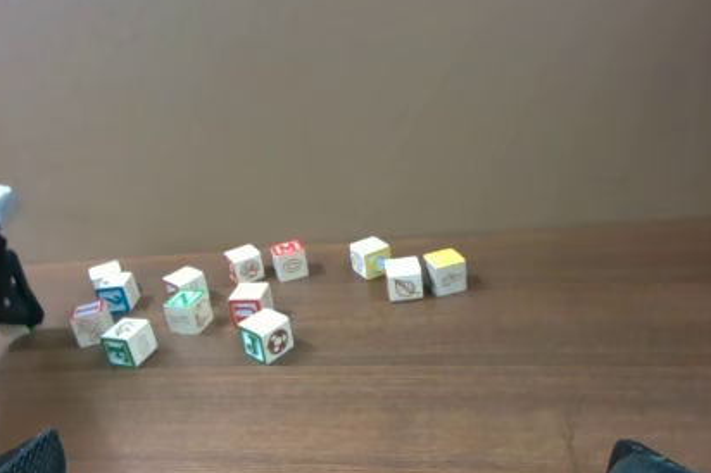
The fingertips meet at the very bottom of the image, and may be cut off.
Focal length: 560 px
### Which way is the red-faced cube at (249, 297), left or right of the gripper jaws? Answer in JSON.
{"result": "left"}

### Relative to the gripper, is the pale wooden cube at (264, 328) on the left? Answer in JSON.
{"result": true}

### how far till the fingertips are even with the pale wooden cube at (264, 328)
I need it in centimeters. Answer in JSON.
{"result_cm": 30.8}

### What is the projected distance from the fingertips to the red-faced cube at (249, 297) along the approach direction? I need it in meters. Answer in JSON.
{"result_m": 0.359}

